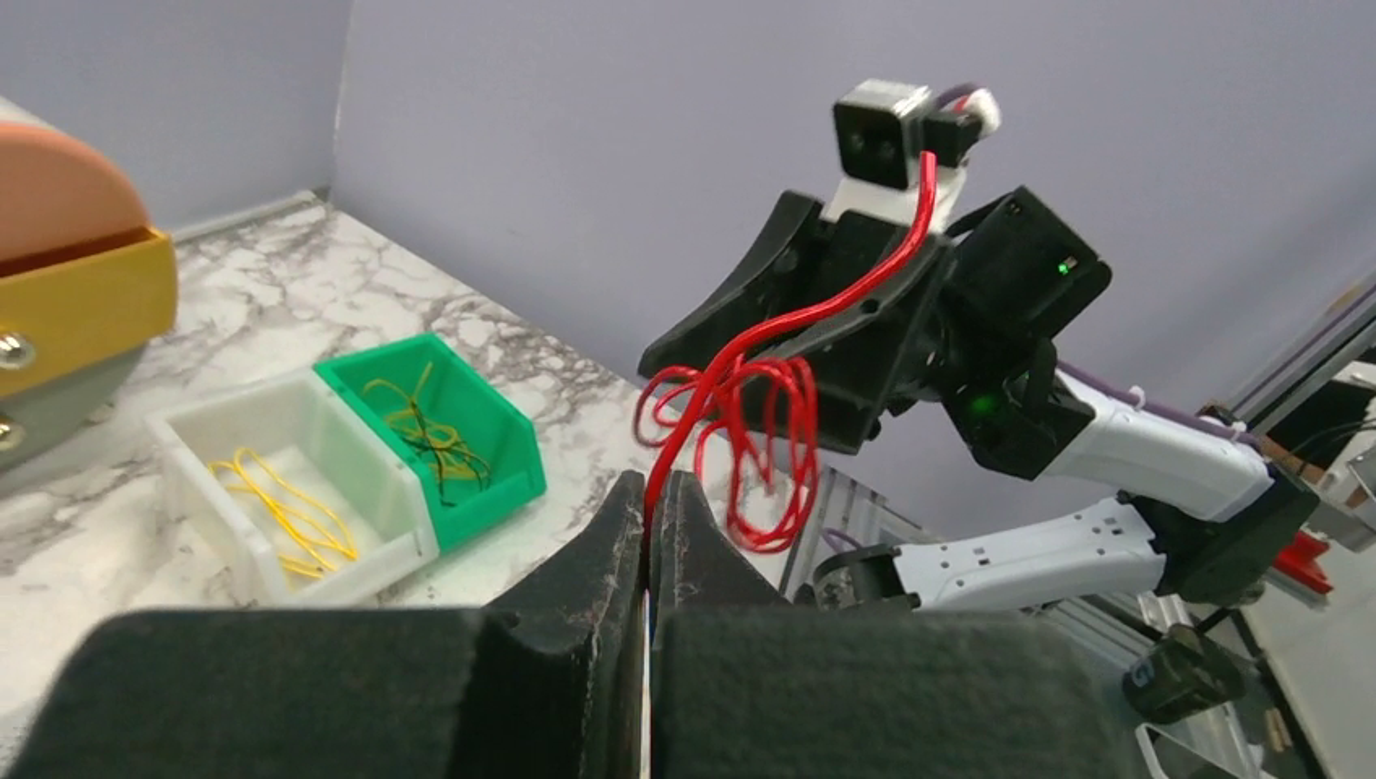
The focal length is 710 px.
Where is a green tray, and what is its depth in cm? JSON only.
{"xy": [461, 401], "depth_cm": 64.8}
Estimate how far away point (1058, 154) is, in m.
0.650
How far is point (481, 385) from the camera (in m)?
0.634
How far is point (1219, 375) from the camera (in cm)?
69.5
